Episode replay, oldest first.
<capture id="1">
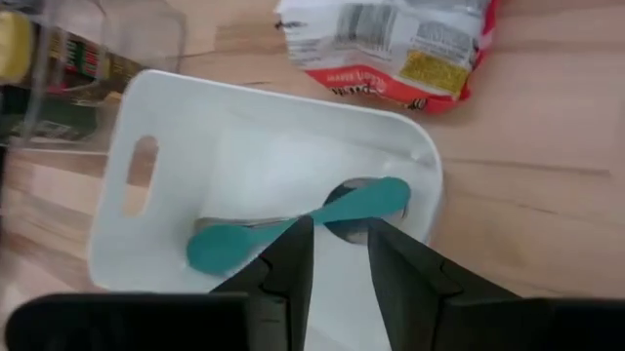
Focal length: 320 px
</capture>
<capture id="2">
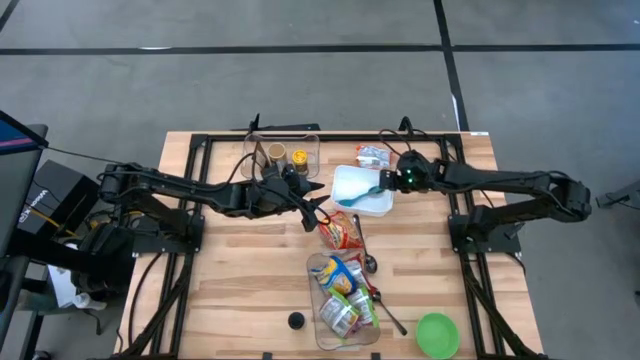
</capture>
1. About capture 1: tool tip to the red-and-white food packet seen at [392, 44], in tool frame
28 millimetres to the right, 62 millimetres up, 71 millimetres forward
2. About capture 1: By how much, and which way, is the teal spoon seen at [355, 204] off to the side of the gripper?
13 millimetres to the right
